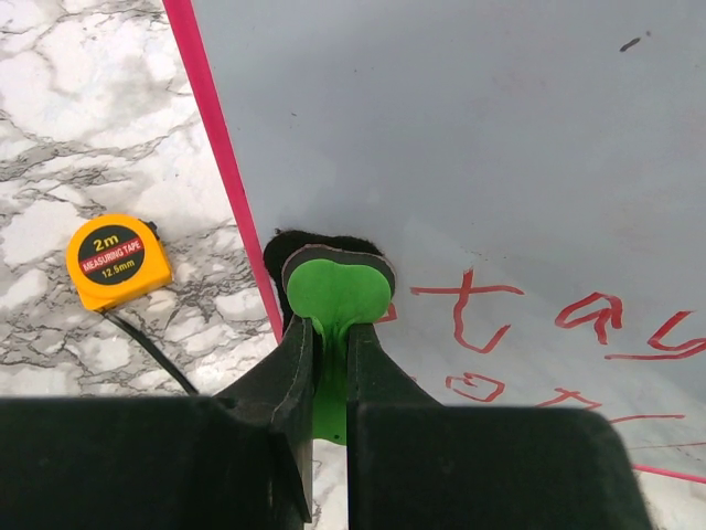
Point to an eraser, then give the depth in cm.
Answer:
(337, 289), 12.7 cm

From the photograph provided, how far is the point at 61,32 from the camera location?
12.79 inches

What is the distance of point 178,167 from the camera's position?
1.030ft

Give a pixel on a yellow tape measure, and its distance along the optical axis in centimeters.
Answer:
(118, 262), 27.3 centimeters

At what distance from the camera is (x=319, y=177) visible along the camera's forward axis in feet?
0.384

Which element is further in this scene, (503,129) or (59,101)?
(59,101)

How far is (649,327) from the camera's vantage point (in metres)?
0.143

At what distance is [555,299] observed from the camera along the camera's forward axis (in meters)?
0.142

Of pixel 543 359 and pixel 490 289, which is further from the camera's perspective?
pixel 543 359

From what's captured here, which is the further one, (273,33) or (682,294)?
(682,294)

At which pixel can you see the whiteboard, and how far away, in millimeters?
(463, 144), 101 millimeters

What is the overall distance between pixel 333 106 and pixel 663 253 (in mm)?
95

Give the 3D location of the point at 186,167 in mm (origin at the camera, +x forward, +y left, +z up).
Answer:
(315, 124, 75)

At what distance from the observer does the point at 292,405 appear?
81 mm

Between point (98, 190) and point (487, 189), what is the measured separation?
11.42 inches

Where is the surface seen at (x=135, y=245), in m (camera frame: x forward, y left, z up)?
(0.277, 0.143, 0.016)

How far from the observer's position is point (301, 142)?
10.9cm

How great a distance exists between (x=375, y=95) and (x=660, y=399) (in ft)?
0.595

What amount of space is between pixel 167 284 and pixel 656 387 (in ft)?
0.912

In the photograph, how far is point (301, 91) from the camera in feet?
0.323

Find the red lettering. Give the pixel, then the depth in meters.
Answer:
(458, 315), 0.160 meters
